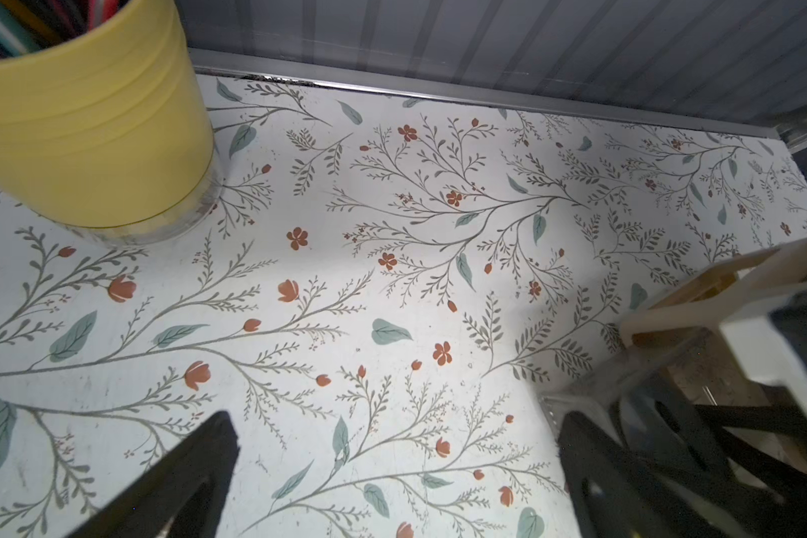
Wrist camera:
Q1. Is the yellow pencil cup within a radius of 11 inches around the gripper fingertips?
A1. Yes

